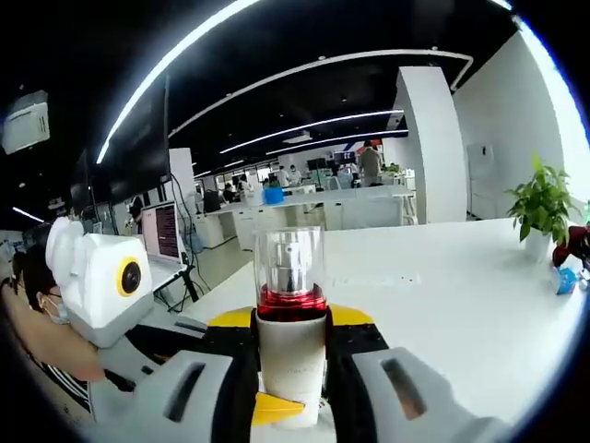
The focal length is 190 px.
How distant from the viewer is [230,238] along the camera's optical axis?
3.978m

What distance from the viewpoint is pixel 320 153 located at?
17.524 ft

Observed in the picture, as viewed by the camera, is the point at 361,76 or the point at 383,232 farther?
the point at 361,76

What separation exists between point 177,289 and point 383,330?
7.043 feet

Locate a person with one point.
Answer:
(37,323)

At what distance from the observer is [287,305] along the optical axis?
92mm

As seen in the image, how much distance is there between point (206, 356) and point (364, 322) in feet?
0.233

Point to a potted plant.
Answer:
(542, 205)

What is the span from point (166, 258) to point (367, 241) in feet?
3.005

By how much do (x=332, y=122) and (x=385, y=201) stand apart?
13.957 ft

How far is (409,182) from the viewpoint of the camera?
4.147 metres

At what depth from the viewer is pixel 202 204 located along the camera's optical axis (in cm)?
356.9

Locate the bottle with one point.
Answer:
[290,346]

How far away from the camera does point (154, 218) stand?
655 mm

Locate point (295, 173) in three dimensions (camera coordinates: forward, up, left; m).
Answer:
(5.345, 1.314, -0.054)

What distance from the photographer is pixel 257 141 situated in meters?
5.051

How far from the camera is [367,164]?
3596 mm

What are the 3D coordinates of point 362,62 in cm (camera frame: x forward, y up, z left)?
(203.2, 235.9, -103.1)

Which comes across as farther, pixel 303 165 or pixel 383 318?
pixel 303 165

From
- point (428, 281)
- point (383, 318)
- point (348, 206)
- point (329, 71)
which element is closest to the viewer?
point (383, 318)
